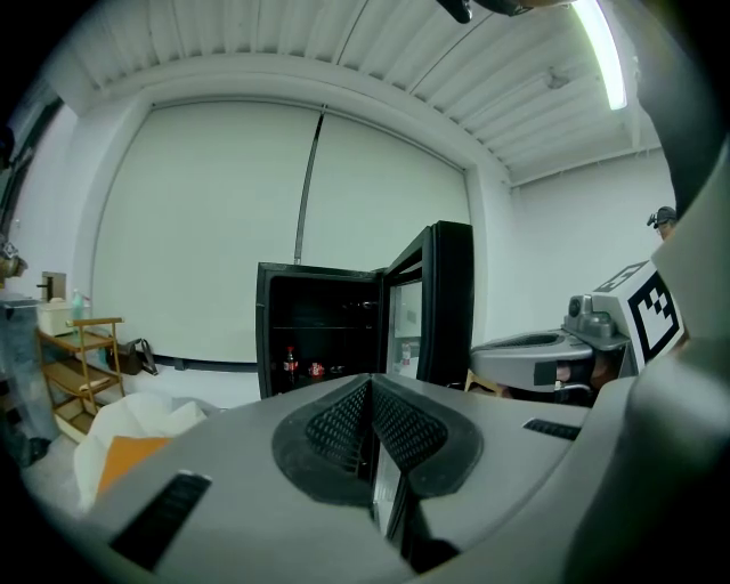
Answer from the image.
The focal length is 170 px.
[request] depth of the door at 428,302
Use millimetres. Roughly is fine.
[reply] 142 mm
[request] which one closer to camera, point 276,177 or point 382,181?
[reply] Point 276,177
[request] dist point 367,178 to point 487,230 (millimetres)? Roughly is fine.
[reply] 1366 mm
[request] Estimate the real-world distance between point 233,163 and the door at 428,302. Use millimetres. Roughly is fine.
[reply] 1491 mm
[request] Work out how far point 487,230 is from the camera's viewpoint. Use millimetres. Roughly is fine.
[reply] 1586 mm
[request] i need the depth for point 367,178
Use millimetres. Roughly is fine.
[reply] 1265 mm
